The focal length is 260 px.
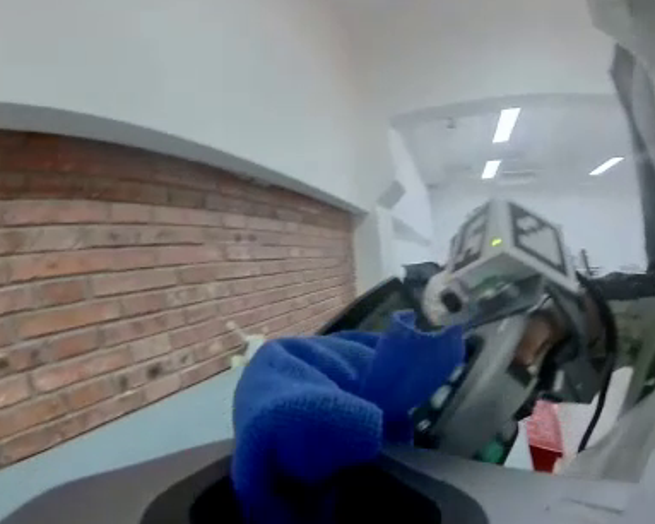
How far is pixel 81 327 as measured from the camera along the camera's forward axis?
0.41 metres

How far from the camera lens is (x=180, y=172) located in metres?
0.70

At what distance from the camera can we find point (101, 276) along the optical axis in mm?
469

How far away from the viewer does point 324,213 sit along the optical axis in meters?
1.52

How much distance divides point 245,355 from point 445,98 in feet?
6.72

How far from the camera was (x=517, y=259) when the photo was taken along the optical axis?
0.467 feet

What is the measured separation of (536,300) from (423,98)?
2083 millimetres

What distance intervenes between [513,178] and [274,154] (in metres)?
4.49

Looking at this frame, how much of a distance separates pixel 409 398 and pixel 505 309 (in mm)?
105

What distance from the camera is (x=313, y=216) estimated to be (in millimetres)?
1410

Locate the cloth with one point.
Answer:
(320,437)

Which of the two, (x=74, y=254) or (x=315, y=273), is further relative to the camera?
(x=315, y=273)

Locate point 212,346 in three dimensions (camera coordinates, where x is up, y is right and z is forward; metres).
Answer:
(-0.258, -0.357, 0.725)

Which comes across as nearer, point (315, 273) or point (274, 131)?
point (274, 131)

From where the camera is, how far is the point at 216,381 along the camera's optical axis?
0.67 metres

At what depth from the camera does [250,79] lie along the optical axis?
808 mm

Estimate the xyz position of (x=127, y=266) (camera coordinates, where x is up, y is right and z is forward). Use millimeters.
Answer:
(6, -485, 530)

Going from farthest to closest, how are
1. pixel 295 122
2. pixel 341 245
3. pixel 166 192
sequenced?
pixel 341 245 > pixel 295 122 > pixel 166 192
